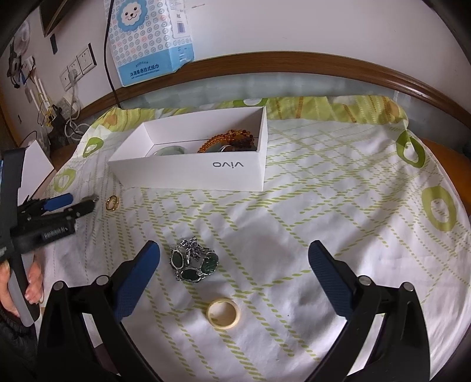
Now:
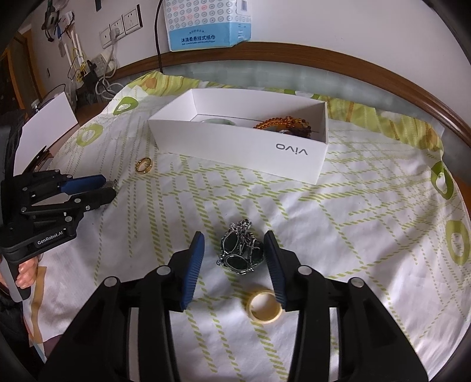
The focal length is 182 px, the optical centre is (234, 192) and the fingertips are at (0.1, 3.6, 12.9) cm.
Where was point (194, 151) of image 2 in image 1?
[152, 182]
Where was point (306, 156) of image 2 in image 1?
[242, 167]
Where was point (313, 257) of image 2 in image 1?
[264, 262]
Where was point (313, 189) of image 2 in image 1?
[260, 196]
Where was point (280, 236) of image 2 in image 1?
[230, 246]
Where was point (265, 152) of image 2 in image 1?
[206, 172]
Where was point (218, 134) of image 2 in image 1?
[167, 164]
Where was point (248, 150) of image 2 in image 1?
[193, 173]
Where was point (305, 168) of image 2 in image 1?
[247, 178]
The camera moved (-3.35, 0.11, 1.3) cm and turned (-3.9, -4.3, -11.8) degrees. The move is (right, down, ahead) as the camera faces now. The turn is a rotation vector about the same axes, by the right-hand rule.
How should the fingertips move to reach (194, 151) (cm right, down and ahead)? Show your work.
Match in image 1: (152, 182)
Lens distortion: too large to triangulate
Depth ≈ 18.6 cm
Right of the camera ≈ -4.2 cm
Down from the camera ≈ -4.4 cm
From the fingertips = (right, down, depth) − fingertips = (-4.2, -4.4, 18.6) − (0.1, 3.6, 12.9) = (-4.3, -8.0, 5.7) cm
Between the fingers? no
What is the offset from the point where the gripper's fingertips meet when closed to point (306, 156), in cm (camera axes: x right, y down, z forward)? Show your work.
Match in image 1: (242, 167)
Lens distortion: too large to triangulate
Depth ≈ 13.5 cm
Right of the camera ≈ 5.7 cm
Down from the camera ≈ -2.9 cm
From the fingertips = (right, down, depth) − fingertips = (5.7, -2.9, 13.5) − (0.1, 3.6, 12.9) = (5.6, -6.5, 0.6) cm
Between the fingers? no
